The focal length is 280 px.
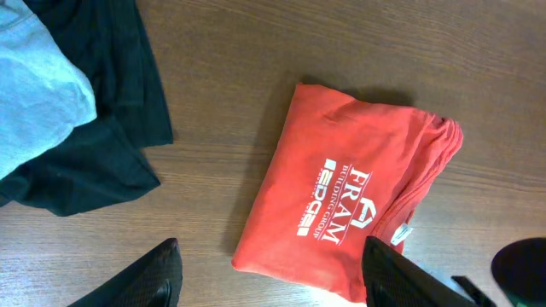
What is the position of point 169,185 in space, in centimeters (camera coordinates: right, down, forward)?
(-11.3, 3.4, 30.0)

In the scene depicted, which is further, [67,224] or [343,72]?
[343,72]

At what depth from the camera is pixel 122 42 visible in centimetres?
25.6

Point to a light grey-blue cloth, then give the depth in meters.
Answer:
(35, 69), 0.196 meters

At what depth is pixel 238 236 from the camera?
33.2cm

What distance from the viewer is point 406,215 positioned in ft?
1.19

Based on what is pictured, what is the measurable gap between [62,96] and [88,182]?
0.09m

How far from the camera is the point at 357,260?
359 millimetres

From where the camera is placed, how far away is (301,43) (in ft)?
1.04

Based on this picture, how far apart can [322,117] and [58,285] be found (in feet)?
1.07

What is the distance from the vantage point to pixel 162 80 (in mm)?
283

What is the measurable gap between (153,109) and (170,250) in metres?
0.23

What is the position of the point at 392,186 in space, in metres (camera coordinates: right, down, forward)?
(0.148, 0.041, 0.346)

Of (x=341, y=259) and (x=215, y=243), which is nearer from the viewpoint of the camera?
(x=215, y=243)

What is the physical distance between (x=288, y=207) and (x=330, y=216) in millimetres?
57

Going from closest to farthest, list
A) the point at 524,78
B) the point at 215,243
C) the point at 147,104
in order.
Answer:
the point at 147,104 → the point at 215,243 → the point at 524,78

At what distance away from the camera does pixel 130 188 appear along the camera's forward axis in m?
0.29

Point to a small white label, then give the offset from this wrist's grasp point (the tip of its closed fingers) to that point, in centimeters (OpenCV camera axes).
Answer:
(402, 232), offset (16.9, 6.9, 26.6)

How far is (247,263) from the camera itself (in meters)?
0.31
